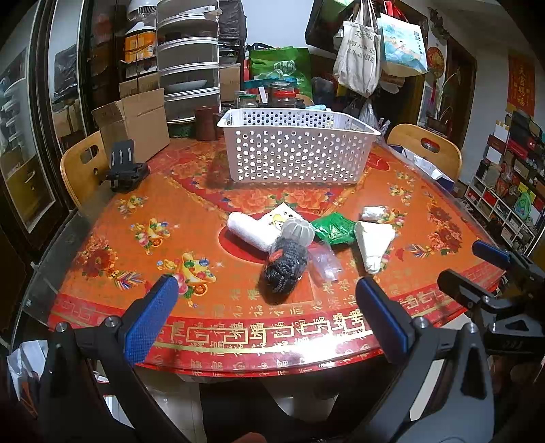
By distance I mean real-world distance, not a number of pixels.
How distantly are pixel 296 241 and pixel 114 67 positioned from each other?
1276 millimetres

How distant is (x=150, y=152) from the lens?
20.71 inches

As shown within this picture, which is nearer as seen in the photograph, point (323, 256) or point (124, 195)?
point (323, 256)

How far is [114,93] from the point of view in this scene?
0.766m

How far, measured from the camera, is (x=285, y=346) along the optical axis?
0.580 feet

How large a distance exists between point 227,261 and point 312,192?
213mm

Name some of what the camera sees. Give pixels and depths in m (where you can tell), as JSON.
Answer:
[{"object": "clear pouch", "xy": [325, 260]}, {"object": "white rolled towel", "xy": [245, 230], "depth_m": 0.268}, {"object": "black phone stand", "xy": [124, 168], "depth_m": 0.379}, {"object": "folded white cloth", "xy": [373, 242], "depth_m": 0.245}, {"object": "white perforated basket", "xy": [296, 150], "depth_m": 0.345}, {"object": "grey ribbed ball", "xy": [298, 232], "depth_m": 0.251}]

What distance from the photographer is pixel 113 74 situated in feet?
2.310

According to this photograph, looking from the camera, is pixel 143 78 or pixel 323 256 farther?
pixel 143 78

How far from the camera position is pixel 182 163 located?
49.9 cm

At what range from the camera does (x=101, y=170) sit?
571mm

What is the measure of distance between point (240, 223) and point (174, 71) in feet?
2.003

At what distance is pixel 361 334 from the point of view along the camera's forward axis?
0.592 feet

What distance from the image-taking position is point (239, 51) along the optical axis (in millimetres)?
869

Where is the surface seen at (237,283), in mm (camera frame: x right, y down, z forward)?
(-33, 77, 235)

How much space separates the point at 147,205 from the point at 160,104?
1.231 ft

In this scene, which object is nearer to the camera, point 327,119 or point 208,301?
point 208,301

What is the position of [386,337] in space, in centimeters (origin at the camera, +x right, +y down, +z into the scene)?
(5.1, 5.2, 6.9)
